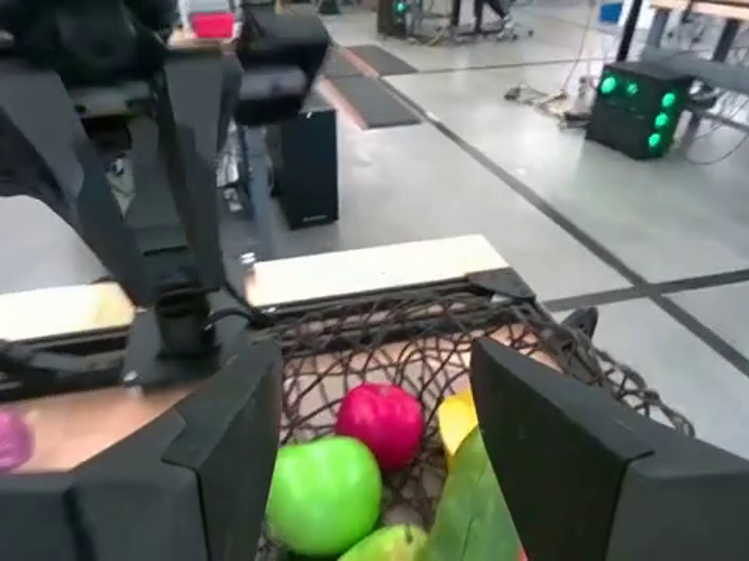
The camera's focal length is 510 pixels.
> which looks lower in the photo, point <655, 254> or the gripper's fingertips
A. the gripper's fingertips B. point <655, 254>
A.
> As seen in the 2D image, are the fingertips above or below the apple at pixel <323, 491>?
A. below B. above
B.
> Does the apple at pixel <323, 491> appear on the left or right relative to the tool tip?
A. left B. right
A.
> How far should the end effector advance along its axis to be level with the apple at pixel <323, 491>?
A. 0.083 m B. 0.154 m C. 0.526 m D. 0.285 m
B.
